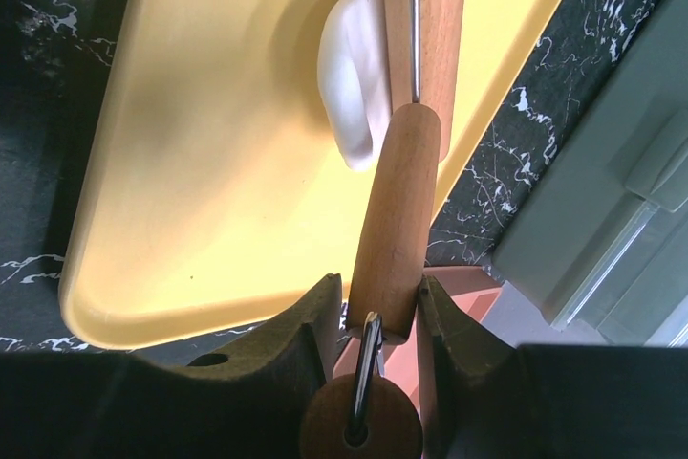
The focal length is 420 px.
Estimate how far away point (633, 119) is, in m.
0.426
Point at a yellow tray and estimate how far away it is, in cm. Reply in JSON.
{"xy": [223, 201], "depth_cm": 17.5}
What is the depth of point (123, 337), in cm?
16.8
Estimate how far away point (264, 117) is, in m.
0.166
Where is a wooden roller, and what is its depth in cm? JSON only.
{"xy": [392, 248], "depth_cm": 13.1}
